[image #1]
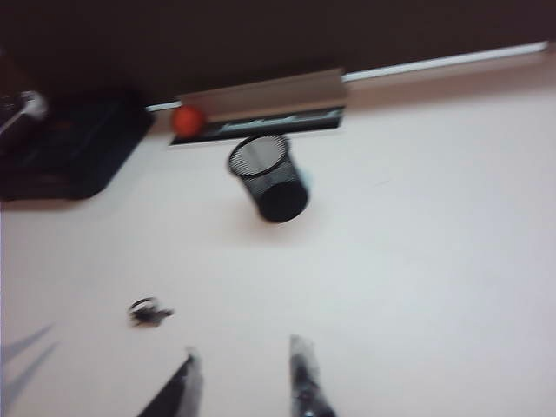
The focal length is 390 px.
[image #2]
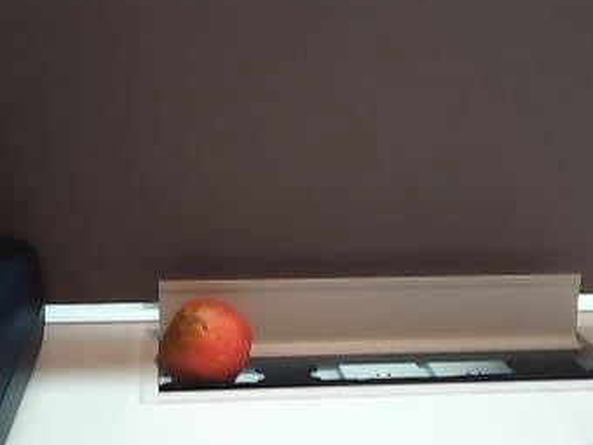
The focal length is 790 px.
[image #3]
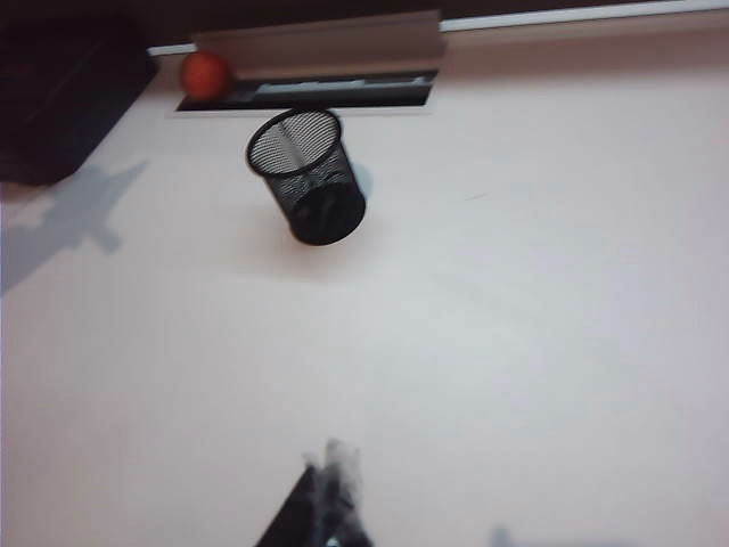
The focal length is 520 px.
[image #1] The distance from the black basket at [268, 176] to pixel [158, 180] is 32.8cm.
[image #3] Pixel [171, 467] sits 41.6cm from the camera.
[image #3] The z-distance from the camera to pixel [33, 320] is 56.2cm.
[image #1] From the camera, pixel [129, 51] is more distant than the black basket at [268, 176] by 31.9cm.
